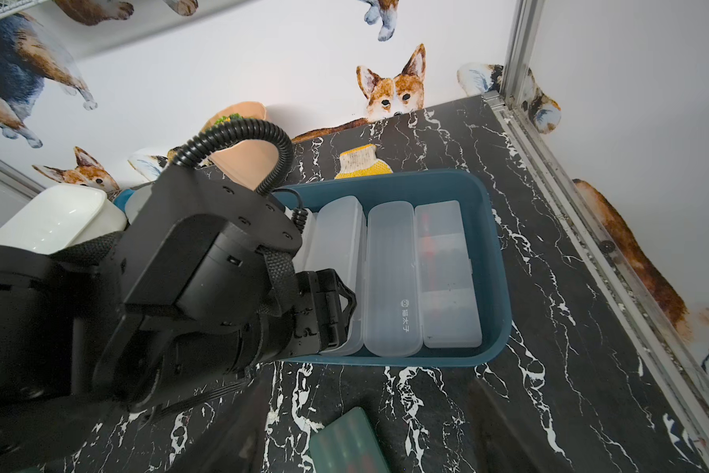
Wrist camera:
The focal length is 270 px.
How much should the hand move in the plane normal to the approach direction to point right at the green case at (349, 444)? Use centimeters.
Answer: 2.2 centimeters to the left / 22.1 centimeters down
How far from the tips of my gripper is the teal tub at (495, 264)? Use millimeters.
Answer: 250 millimeters
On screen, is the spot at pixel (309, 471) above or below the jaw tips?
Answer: below
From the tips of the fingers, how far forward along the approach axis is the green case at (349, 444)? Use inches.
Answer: 4.0 inches
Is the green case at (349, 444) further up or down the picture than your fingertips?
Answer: down
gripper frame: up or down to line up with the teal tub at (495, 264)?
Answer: down
